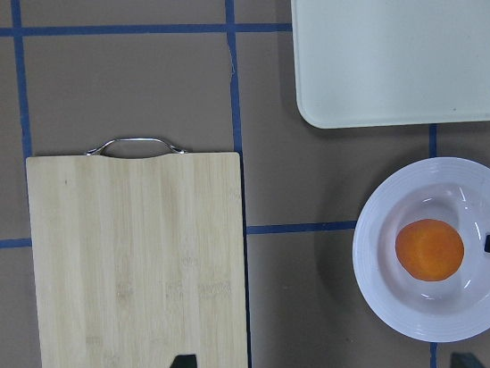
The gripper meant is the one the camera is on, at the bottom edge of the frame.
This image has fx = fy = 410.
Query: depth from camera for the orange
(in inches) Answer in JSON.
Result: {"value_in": 18.7}
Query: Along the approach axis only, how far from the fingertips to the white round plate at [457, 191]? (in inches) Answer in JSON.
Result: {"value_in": 13.9}
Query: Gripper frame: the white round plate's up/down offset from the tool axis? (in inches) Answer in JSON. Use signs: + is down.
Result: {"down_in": -1.9}
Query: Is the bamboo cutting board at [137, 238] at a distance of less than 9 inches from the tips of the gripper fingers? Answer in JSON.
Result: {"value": false}
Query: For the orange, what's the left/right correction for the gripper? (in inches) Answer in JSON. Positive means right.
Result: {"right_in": 5.8}
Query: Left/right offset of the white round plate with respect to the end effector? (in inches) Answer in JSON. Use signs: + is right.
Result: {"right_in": 7.5}
